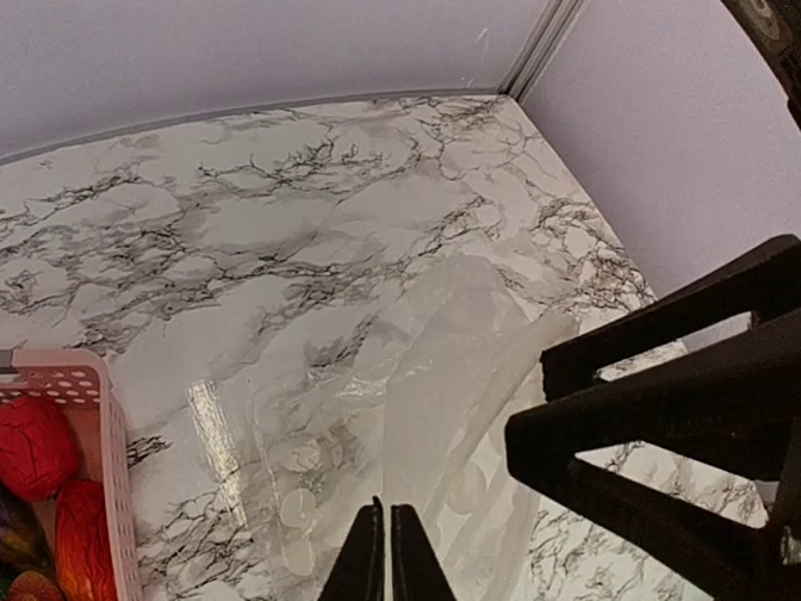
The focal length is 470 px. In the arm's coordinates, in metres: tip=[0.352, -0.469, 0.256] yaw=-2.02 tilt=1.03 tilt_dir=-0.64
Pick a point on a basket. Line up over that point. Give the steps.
Basket: at (69, 377)
Where the gripper would land: (287, 538)
Error right in the picture ≈ -0.151 m
Error up in the picture ≈ 0.076 m
Picture right, in the arm's axes = (cos(yaw), sin(yaw)) = (cos(-2.02), sin(-2.02)) = (-0.434, -0.901)
Picture up, in the arm's axes = (-sin(yaw), cos(yaw)) = (0.901, -0.434)
Move = error right × picture right + error up × picture up = -0.151 × (-0.434, -0.901) + 0.076 × (0.901, -0.434) = (0.134, 0.103) m
New position = tip + move = (0.352, -0.469) + (0.134, 0.103) = (0.486, -0.366) m
Length of the move = √(0.134² + 0.103²) = 0.169 m
Lined up before moving (within 0.02 m)? 0.169 ≥ 0.02, so no
